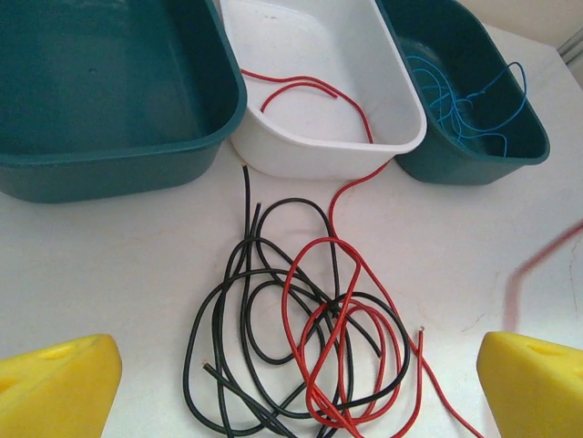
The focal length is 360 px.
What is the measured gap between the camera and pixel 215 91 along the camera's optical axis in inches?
10.12

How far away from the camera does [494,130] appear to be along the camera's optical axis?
1.346 ft

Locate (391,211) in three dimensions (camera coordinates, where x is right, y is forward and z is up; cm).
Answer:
(9.0, 32.4, 0.7)

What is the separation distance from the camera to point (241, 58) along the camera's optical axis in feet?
1.11

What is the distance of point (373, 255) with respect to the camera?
294mm

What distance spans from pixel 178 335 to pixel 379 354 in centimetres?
13.8

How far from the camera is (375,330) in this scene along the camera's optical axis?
0.27 meters

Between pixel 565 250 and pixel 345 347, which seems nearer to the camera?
pixel 345 347

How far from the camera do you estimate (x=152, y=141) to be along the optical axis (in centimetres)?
26.0

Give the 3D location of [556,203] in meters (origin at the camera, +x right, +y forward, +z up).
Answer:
(0.324, 0.435, 0.018)

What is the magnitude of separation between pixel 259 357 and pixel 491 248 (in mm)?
261

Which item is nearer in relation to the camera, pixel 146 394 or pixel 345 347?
pixel 146 394

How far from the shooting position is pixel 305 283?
259 millimetres

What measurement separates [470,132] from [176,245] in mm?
365

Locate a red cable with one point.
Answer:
(307, 84)

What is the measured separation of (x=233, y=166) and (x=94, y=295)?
0.13 m

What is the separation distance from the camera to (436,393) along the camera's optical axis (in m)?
0.26

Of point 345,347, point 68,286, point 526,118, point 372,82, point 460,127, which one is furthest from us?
point 460,127
